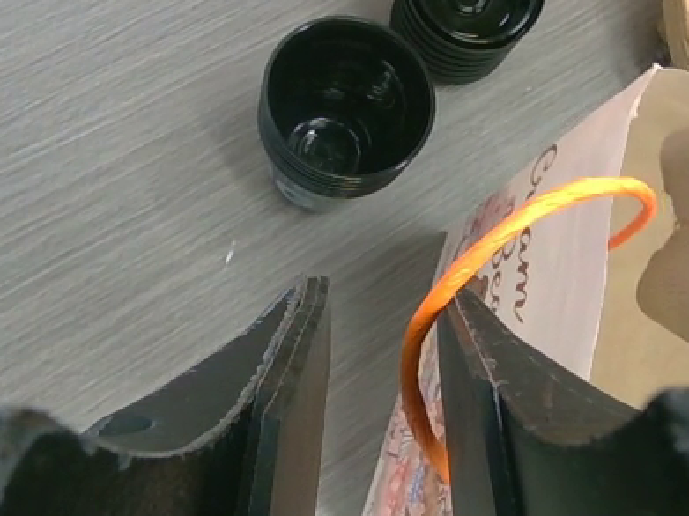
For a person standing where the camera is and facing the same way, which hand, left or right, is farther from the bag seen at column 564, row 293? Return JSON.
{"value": "left"}
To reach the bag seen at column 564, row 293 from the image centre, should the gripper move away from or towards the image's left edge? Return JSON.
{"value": "away from"}
